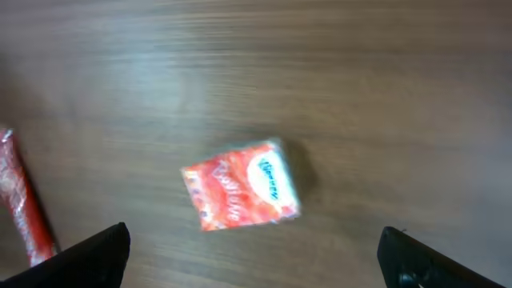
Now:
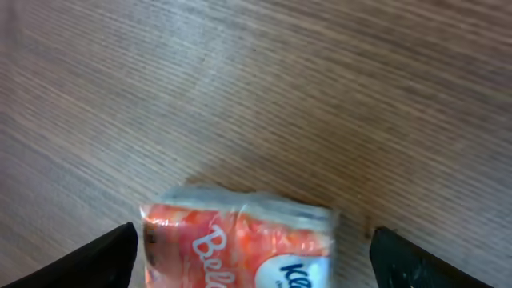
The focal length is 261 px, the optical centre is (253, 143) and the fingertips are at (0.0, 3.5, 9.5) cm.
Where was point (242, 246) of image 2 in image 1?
[235, 164]
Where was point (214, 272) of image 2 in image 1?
[227, 184]
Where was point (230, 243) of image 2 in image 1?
[230, 166]
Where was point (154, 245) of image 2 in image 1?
[193, 183]
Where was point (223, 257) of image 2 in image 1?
[228, 174]
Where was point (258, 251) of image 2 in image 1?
[243, 163]
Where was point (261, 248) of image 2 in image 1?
[244, 161]
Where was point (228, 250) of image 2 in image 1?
[230, 170]
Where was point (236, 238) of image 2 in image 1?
[231, 162]
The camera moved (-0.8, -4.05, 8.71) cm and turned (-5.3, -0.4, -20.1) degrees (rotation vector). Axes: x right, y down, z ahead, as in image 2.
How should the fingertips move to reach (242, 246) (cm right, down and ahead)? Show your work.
Match in image 1: (235, 164)
Lens distortion: small
Corrected for the turn = (235, 164) rotated by (5.3, 0.4, 20.1) degrees = (235, 133)
Disparity in y = 133 - 246 = -113 px
Pixels from centre = 133 - 143 = -10 px
Depth = (focal length · move down - pixels from centre · move ahead) / disparity = (261 · (-4.05) - (-10) · 8.71) / (-113) = (-1057.05 - (-87.1)) / (-113) = -969.95 / (-113) = 8.6 cm
Right of the camera = (x - centre x) · depth / focal length = (242 - 253) · 8.6 / 261 = -0.4 cm
Down from the camera = (y - centre y) · depth / focal length = (246 - 143) · 8.6 / 261 = 3.4 cm
From the fingertips = (right, down, depth) - fingertips = (-0.4, 3.4, 8.6) - (0.0, 3.5, 9.5) = (-0.4, -0.1, -0.9) cm
Is that point where the fingertips would close? yes
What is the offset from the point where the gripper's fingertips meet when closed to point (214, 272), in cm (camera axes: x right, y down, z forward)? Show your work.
Match in image 1: (227, 184)
Lens distortion: small
Corrected for the turn = (227, 184) rotated by (5.3, 0.4, 20.1) degrees = (221, 149)
Disparity in y = 149 - 272 = -123 px
Pixels from centre = 149 - 143 = 6 px
Depth = (focal length · move down - pixels from centre · move ahead) / disparity = (261 · (-4.05) - 6 · 8.71) / (-123) = (-1057.05 - 52.26) / (-123) = -1109.31 / (-123) = 9.0 cm
Right of the camera = (x - centre x) · depth / focal length = (214 - 253) · 9.0 / 261 = -1.3 cm
Down from the camera = (y - centre y) · depth / focal length = (272 - 143) · 9.0 / 261 = 4.4 cm
From the fingertips = (right, down, depth) - fingertips = (-1.3, 4.4, 9.0) - (0.0, 3.5, 9.5) = (-1.3, 0.9, -0.5) cm
Is that point where the fingertips would close? yes
